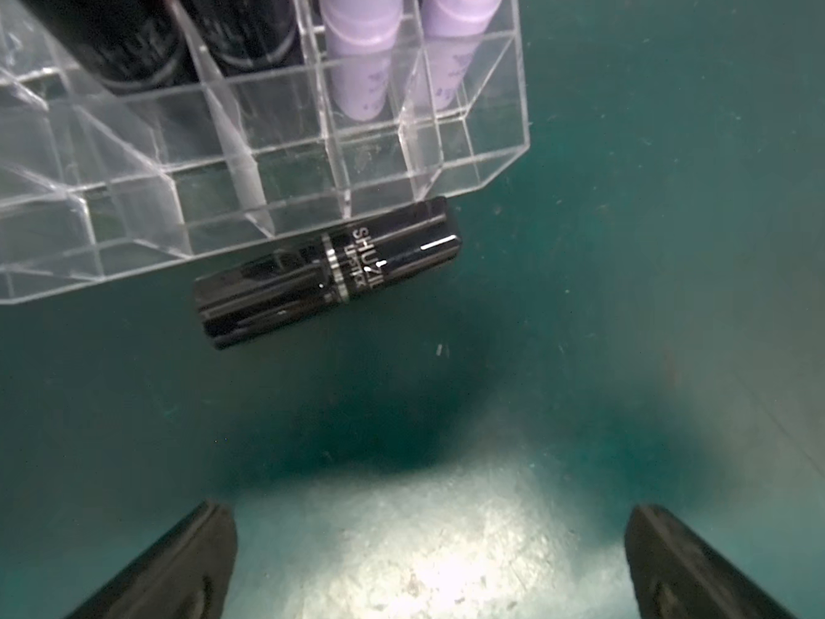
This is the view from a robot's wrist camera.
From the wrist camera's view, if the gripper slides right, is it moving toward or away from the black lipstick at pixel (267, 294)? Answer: Away from
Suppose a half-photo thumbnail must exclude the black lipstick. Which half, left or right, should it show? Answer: Right
